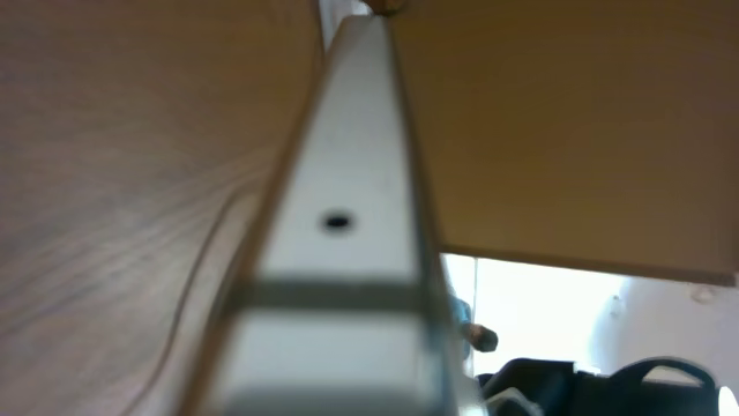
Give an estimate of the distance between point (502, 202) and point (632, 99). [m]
Just about 0.317 m.

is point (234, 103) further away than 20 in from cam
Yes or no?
No

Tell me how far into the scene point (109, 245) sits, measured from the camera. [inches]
Point (109, 245) sits about 8.5 in away.

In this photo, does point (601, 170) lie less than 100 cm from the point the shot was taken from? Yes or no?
Yes

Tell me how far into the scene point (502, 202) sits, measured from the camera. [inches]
That's 34.4 in.

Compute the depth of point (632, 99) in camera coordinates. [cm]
About 69.9 cm from the camera.

